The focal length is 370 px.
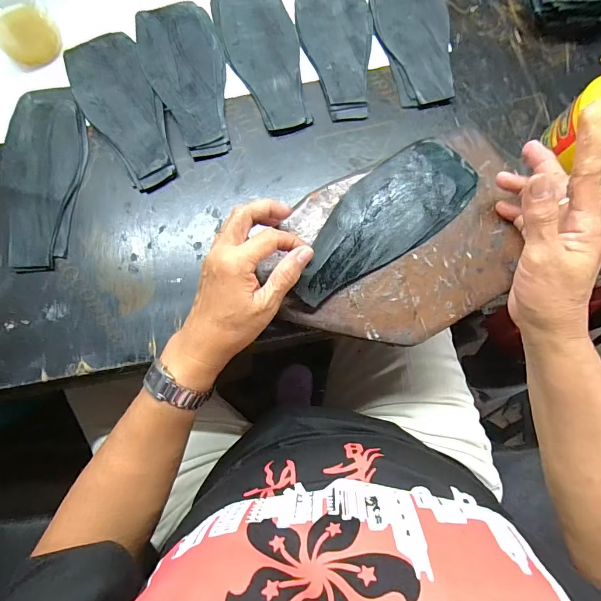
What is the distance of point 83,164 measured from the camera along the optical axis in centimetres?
38.5

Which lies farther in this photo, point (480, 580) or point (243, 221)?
point (243, 221)

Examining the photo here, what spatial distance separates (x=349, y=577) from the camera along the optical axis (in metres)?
0.184

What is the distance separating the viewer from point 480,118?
1.360 feet

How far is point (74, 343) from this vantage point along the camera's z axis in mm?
345

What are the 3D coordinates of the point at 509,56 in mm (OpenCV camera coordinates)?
(233, -273, 433)

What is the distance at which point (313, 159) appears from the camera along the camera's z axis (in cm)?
40.1

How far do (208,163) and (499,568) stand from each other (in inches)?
15.46

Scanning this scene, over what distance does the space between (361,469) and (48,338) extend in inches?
12.16

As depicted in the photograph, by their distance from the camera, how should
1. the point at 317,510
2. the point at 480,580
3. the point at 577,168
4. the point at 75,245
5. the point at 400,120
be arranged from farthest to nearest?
1. the point at 400,120
2. the point at 75,245
3. the point at 577,168
4. the point at 317,510
5. the point at 480,580

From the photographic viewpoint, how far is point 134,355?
34.5 cm

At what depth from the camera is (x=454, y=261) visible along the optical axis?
0.356 meters

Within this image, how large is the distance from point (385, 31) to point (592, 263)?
33.6 centimetres

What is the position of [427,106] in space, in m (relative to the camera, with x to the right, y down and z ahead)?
(0.137, -0.211, 0.414)

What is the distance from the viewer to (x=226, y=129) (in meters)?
0.398

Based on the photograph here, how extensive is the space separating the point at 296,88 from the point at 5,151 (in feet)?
1.035

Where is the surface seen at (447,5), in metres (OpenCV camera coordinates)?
(0.166, -0.335, 0.436)

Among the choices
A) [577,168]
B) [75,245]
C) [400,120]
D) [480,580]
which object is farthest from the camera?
[400,120]

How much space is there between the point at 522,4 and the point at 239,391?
0.924 m

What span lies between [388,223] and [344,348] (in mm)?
196

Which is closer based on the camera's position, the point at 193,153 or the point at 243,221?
the point at 243,221

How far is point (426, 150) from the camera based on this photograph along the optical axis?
0.377m
